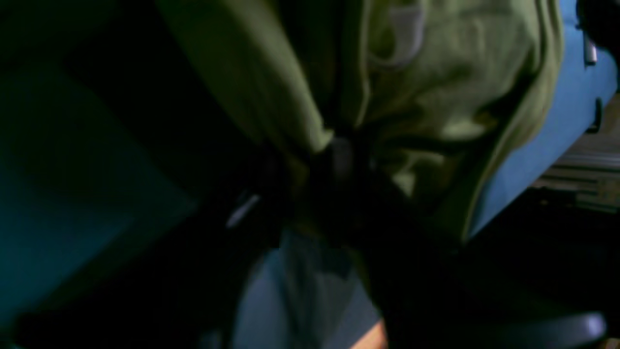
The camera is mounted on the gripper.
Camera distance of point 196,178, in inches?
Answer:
3.6 inches
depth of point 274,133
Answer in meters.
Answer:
0.095 meters
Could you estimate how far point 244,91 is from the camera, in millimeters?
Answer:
89 millimeters
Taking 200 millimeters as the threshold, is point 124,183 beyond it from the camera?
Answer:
no
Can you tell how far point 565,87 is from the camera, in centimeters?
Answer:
27.8 centimeters
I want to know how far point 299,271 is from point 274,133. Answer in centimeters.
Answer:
6.4 centimeters
